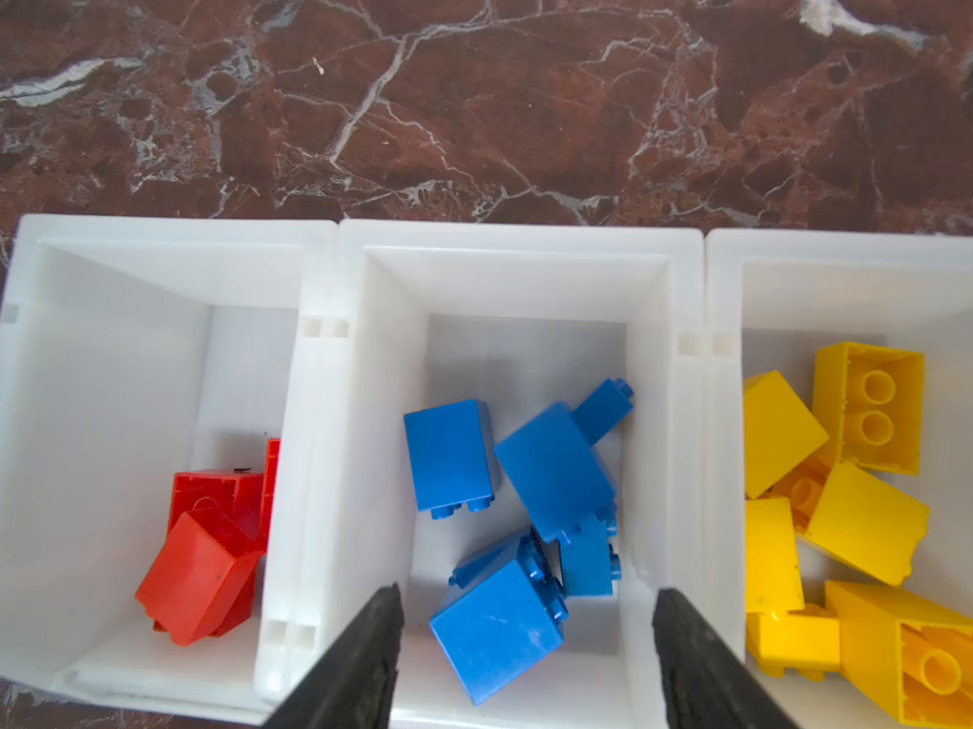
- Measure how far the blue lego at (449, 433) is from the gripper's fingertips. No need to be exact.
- roughly 9 cm
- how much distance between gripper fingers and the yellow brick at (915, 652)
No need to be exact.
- roughly 15 cm
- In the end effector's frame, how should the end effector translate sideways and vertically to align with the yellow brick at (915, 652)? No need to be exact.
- 14 cm to the right, 6 cm down
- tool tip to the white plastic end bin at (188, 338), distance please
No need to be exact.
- roughly 22 cm
